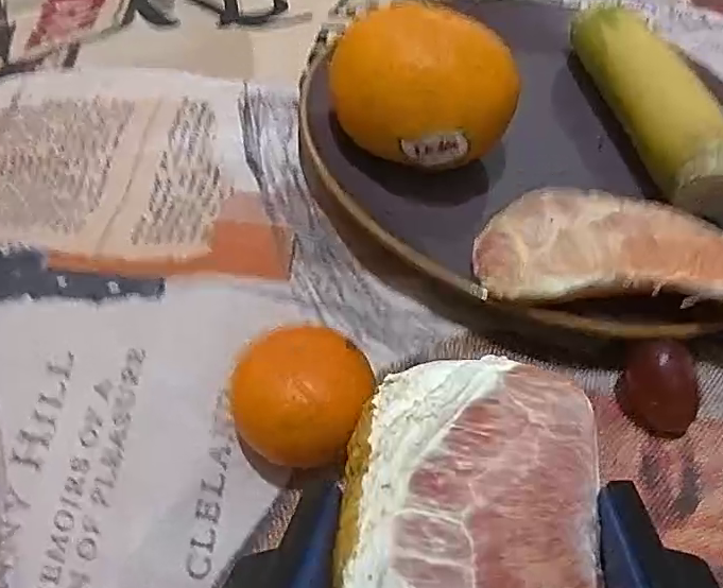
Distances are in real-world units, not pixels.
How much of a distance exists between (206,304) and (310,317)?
30 mm

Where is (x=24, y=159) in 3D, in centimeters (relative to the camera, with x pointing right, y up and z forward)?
(-12.5, 5.0, 21.5)

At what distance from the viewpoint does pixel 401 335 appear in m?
0.181

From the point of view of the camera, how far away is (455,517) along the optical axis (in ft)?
0.350

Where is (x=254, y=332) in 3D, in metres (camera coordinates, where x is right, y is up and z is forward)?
(-0.029, -0.010, 0.175)

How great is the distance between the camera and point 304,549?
3.87 inches

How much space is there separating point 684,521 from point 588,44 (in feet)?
0.657

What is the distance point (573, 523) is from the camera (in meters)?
0.106

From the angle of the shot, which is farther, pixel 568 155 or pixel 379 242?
pixel 568 155

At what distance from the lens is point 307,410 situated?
0.139 meters

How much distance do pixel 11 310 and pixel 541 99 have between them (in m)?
0.210

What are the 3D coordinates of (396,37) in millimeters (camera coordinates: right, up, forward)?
(9, 81, 195)

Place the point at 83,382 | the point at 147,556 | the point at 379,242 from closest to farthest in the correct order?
the point at 147,556 → the point at 83,382 → the point at 379,242

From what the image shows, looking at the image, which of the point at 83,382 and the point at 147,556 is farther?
the point at 83,382

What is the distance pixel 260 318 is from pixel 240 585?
0.096 metres

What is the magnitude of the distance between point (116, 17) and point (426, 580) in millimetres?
295

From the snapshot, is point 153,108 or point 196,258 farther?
point 153,108

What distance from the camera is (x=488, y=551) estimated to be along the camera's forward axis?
0.102m

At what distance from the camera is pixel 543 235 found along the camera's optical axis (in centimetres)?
17.6

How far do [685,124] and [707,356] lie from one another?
83mm

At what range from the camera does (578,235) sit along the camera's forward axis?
0.174 metres

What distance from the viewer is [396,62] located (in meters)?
0.192

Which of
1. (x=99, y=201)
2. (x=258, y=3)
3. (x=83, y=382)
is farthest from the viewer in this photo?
(x=258, y=3)
